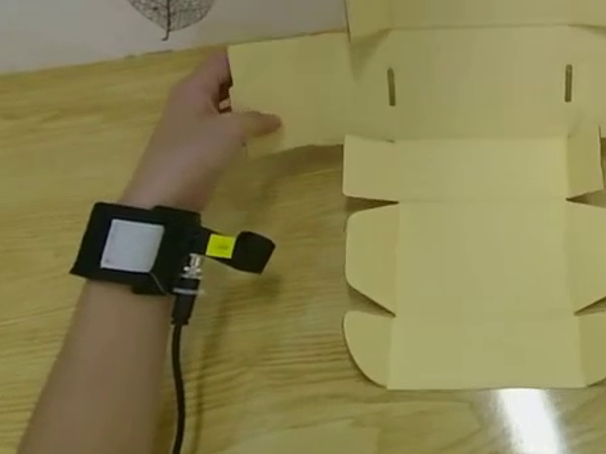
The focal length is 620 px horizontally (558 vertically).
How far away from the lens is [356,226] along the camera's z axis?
0.48 metres

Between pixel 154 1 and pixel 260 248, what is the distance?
0.29m

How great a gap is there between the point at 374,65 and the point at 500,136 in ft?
0.40

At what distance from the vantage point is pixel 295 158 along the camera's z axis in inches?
22.68

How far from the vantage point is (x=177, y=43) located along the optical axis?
665 mm

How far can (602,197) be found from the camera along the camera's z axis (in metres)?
0.46

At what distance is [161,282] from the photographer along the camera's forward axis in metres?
0.43

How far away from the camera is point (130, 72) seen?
26.09 inches

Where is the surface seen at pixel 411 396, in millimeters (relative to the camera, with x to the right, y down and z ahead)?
(78, 135, 456)

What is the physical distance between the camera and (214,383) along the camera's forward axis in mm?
504

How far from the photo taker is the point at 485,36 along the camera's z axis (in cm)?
46.1

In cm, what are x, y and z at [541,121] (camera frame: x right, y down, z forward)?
(19.3, -9.5, 48.1)

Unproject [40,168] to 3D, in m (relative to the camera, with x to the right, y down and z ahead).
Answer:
(-0.224, -0.060, 0.622)

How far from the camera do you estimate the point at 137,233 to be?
0.41m
